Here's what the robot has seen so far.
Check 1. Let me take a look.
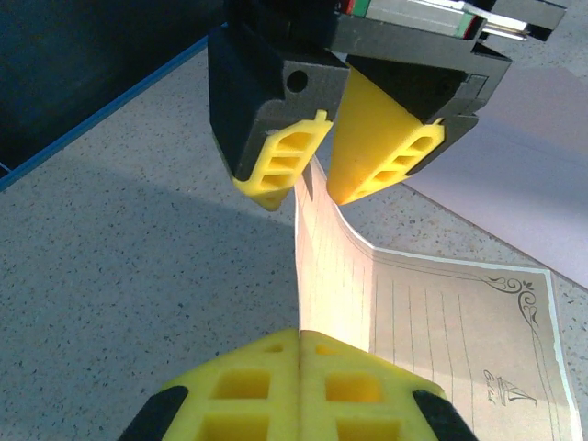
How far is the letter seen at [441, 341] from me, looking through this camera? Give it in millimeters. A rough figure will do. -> 241 mm.
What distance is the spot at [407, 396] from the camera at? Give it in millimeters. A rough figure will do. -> 62 mm.
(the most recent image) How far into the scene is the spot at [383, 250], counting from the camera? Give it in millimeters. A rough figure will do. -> 286 mm.
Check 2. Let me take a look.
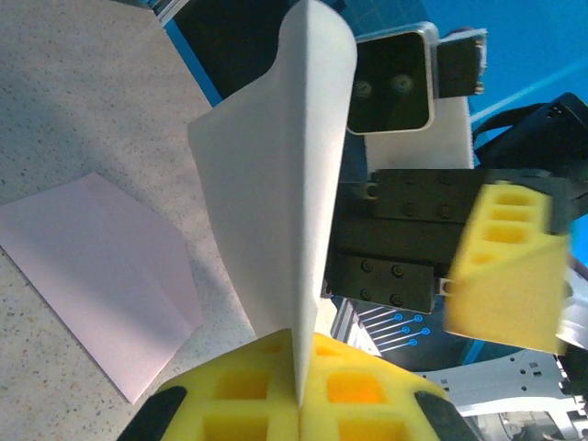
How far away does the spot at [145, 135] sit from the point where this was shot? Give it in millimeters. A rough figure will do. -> 514 mm.
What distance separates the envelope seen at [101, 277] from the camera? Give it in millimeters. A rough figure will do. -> 370 mm.
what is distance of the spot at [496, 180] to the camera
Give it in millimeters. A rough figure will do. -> 135 mm.
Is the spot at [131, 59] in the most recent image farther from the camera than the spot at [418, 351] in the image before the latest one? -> Yes.
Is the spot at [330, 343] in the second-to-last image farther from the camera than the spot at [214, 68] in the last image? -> No.
